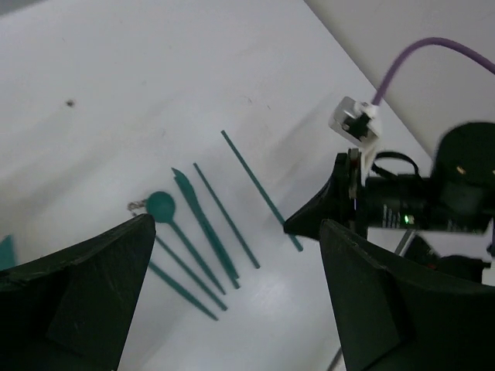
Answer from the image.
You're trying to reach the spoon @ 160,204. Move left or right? It's left for the spoon @ 160,204.
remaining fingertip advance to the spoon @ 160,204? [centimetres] Still 16.7 centimeters.
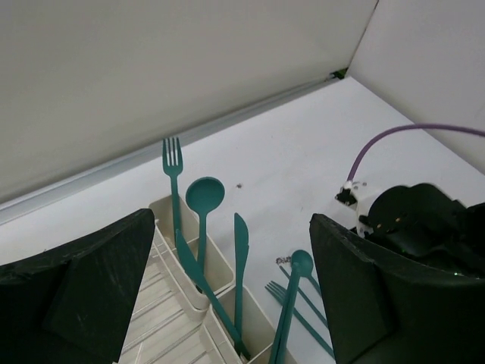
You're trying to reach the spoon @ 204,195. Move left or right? It's left for the spoon @ 204,195.
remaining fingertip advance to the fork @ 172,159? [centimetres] Still 15.6 centimeters.
